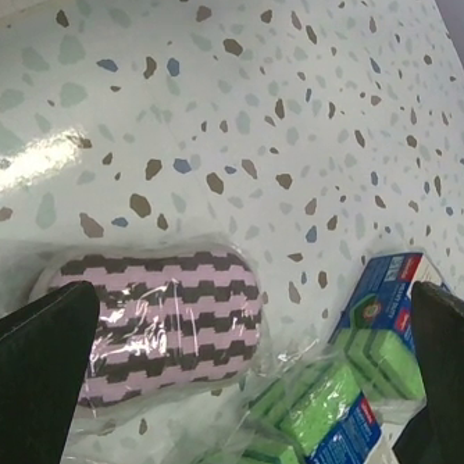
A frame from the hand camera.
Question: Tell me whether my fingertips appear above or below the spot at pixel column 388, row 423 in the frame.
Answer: The fingertips appear above the spot at pixel column 388, row 423 in the frame.

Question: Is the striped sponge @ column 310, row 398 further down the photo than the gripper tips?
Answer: Yes.

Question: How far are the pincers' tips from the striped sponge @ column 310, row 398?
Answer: The fingertips are 26.3 cm from the striped sponge @ column 310, row 398.

